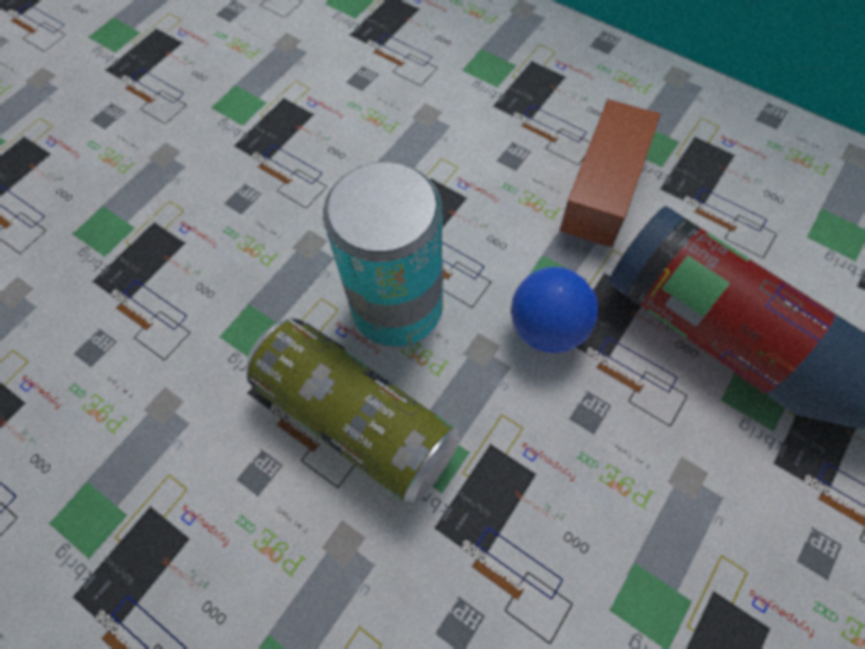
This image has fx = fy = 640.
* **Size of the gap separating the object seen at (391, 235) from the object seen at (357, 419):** 2.2 cm
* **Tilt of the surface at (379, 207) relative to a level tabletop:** 0 degrees
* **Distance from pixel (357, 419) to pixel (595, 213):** 22.1 cm
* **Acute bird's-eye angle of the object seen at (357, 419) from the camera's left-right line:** 36 degrees
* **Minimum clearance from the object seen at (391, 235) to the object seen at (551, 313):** 4.6 cm
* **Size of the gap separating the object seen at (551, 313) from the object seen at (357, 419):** 7.6 cm
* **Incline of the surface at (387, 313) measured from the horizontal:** 90 degrees
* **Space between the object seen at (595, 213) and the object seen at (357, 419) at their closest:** 17.7 cm
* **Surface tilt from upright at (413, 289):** 0 degrees
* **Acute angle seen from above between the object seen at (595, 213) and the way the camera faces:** 25 degrees
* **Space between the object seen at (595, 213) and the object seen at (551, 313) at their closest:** 5.2 cm
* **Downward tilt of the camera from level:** 64 degrees
